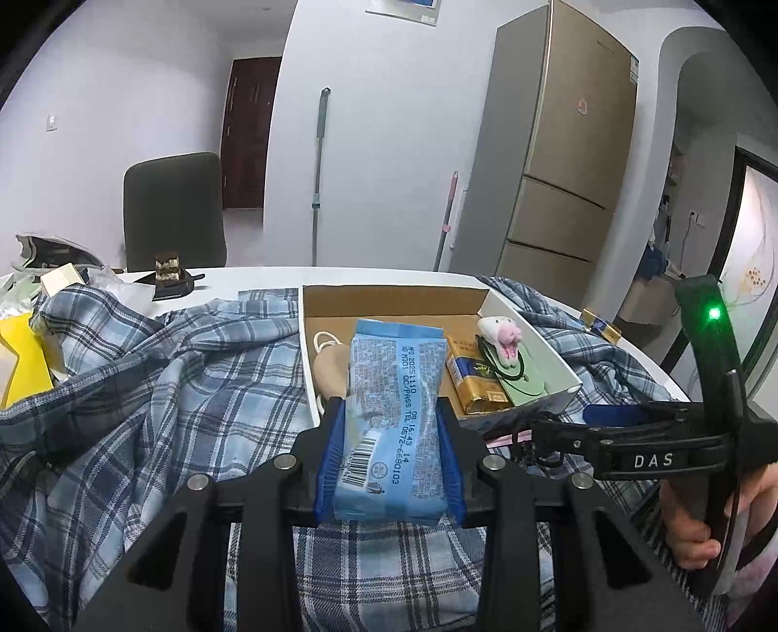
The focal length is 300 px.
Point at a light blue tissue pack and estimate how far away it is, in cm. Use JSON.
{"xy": [395, 413], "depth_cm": 10.5}
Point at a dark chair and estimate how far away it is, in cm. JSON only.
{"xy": [173, 209], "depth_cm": 72.1}
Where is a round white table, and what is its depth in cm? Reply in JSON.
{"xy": [267, 276], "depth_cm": 41.0}
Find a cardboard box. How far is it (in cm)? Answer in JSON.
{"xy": [390, 295], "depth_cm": 33.8}
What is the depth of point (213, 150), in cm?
276.2
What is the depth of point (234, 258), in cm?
230.2
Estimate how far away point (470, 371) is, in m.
0.263
